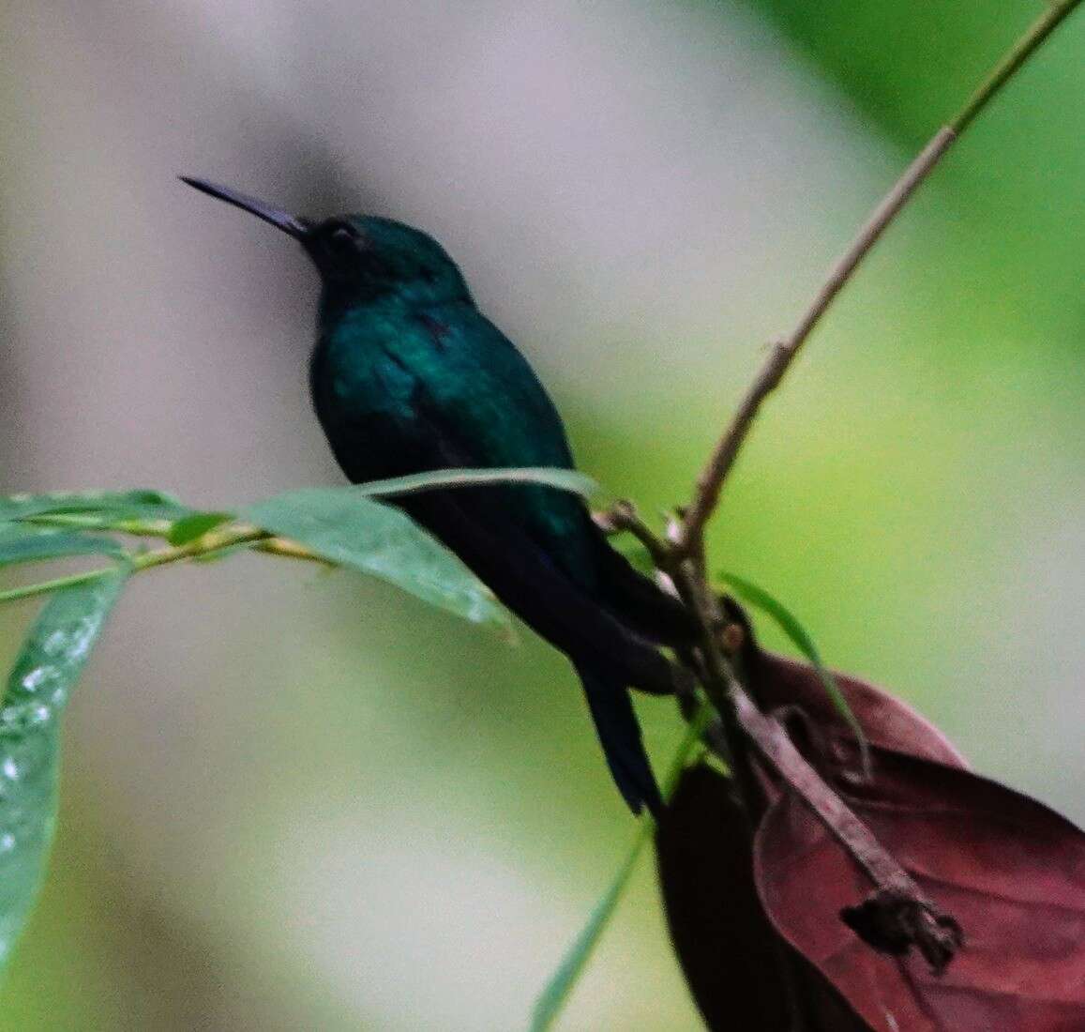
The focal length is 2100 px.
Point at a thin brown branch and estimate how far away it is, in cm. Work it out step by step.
Pixel: (799, 339)
Edges: (678, 551), (945, 127)
Size in pixels = sqrt((945 - 678)**2 + (551 - 127)**2) = 501 px
Actual size ~ 6.7 cm
Depth = focal length * actual size / size in pixels = 2100 * 6.7 / 501 = 28.1 cm
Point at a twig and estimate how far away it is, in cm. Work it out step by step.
Pixel: (888, 876)
Edges: (731, 683), (944, 967)
Size in pixels = sqrt((944 - 731)**2 + (967 - 683)**2) = 355 px
Actual size ~ 4.5 cm
Depth = focal length * actual size / size in pixels = 2100 * 4.5 / 355 = 26.6 cm
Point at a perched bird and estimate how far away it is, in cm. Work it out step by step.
Pixel: (477, 416)
Edges: (182, 177), (660, 806)
Size in pixels = sqrt((660 - 182)**2 + (806 - 177)**2) = 790 px
Actual size ~ 11.7 cm
Depth = focal length * actual size / size in pixels = 2100 * 11.7 / 790 = 31.1 cm
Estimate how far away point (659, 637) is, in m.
0.285
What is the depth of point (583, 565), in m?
0.296
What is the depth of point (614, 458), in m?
0.457
